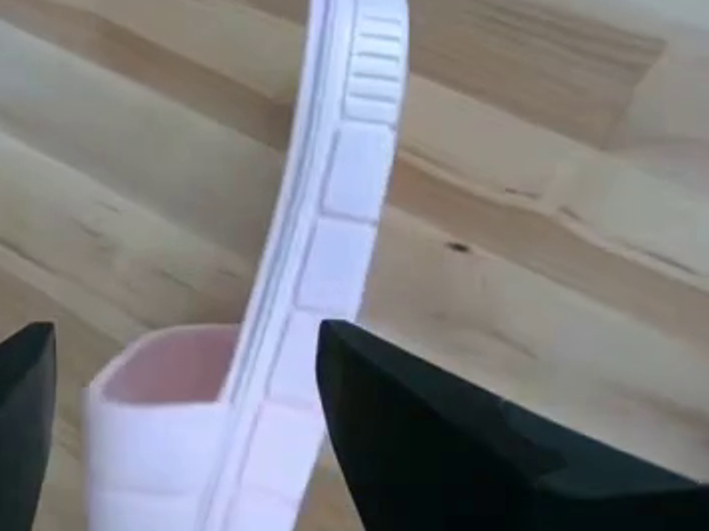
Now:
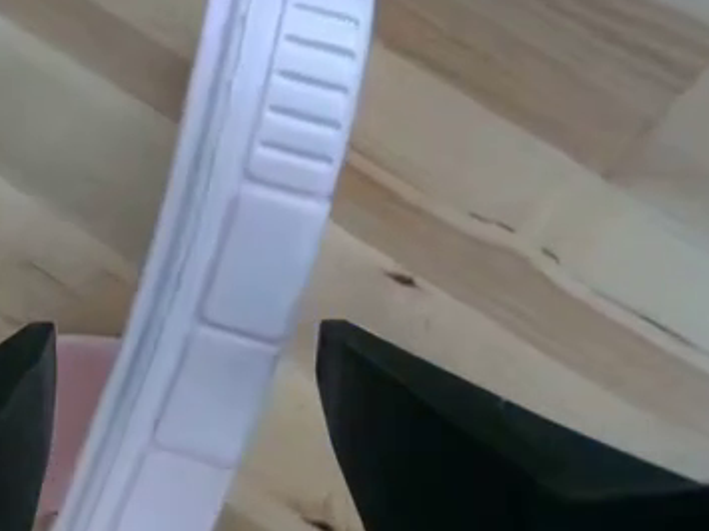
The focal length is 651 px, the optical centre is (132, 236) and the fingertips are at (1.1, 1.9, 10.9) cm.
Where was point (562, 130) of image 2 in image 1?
[559, 119]
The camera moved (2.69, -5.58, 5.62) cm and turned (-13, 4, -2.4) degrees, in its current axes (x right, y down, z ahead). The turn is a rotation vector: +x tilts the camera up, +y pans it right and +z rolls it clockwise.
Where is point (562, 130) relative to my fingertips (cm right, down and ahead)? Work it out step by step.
In image 1: (559, 119)
Lens distortion: small
Without the rotation = (559, 119) rotated by (13, -4, 2.4) degrees = (529, -16)
Disparity in y = -16 − 130 = -146 px
Pixels from centre = -16 − 236 = -252 px
Depth = (focal length × move down − pixels from centre × move ahead) / disparity = (651 × (-5.58) − (-252) × 5.62) / (-146) = (-3632.58 − (-1416.24)) / (-146) = -2216.34 / (-146) = 15.2 cm
Right of the camera = (x − centre x) × depth / focal length = (562 − 132) × 15.2 / 651 = 10.0 cm
Down from the camera = (y − centre y) × depth / focal length = (130 − 236) × 15.2 / 651 = -2.5 cm
Offset = (right, down, depth) − fingertips = (10.0, -2.5, 15.2) − (1.1, 1.9, 10.9) = (8.9, -4.4, 4.3) cm
Would the fingertips close on that exact spot? no
